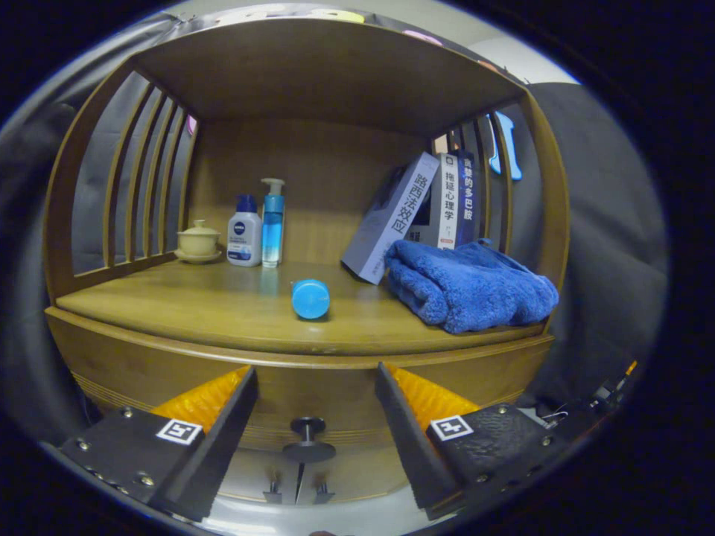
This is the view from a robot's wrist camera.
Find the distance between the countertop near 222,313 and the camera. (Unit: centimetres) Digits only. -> 18.1
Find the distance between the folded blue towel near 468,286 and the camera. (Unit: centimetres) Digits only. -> 19.2
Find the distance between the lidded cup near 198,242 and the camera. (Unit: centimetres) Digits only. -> 35.0
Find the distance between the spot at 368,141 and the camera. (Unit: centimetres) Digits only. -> 48.6
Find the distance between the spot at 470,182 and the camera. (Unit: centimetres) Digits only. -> 36.2
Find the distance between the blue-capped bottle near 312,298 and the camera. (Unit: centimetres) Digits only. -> 19.0
